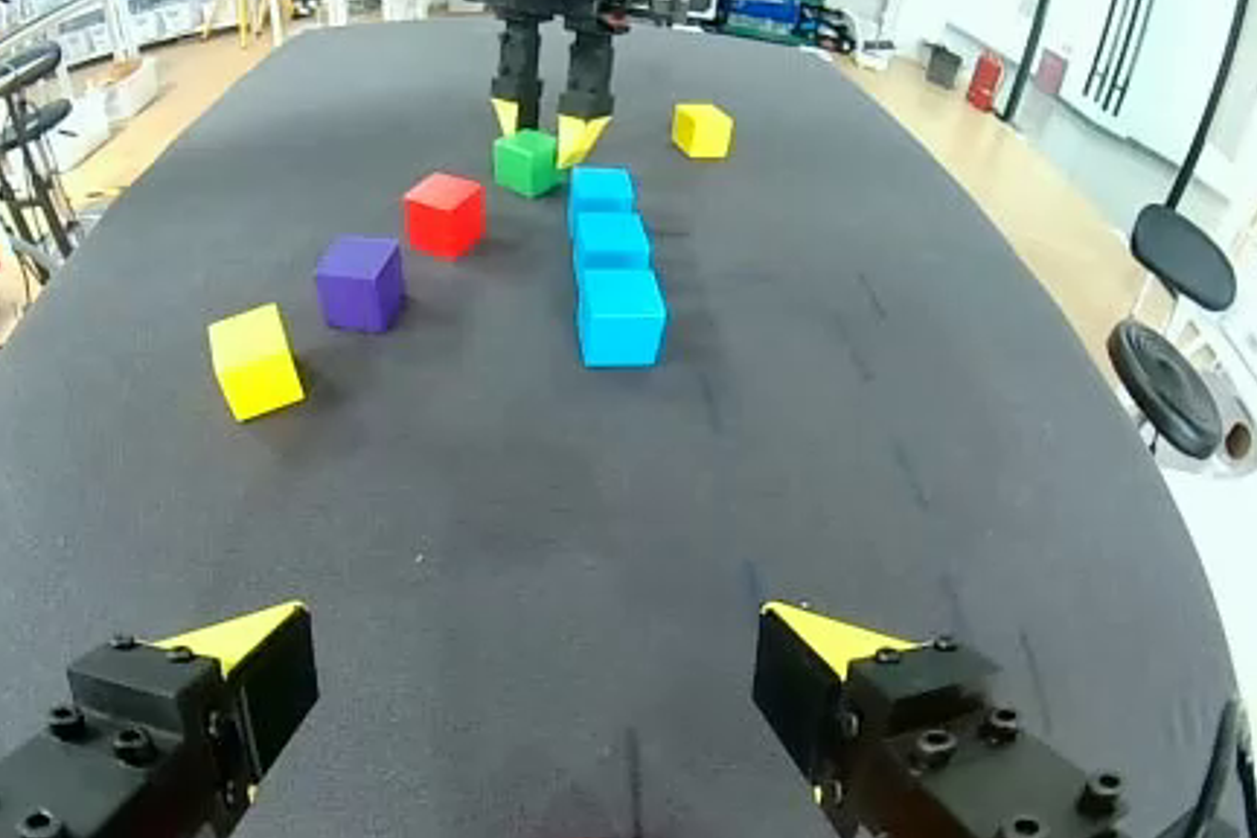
[request] The red cube at pixel (443, 208) — depth?
(A) 50.2 cm
(B) 28.2 cm
(C) 89.3 cm
(D) 159.0 cm
[reply] B
[request] The purple cube at pixel (359, 272) — depth?
(A) 24.4 cm
(B) 12.4 cm
(C) 17.4 cm
(D) 34.2 cm
[reply] A
[request] The yellow cube at pixel (251, 353) — depth?
(A) 29.5 cm
(B) 41.5 cm
(C) 21.0 cm
[reply] C
[request] The blue cube at pixel (618, 301) — depth?
(A) 48.1 cm
(B) 24.2 cm
[reply] B
[request] Quick one: is the blue cube at pixel (618, 301) under 6 cm wide?
(A) No
(B) Yes
[reply] B
[request] gripper aperture needed for the red cube at pixel (443, 208)?
(A) 17.9 cm
(B) 8.4 cm
(C) 1.9 cm
(D) 4.0 cm
[reply] D
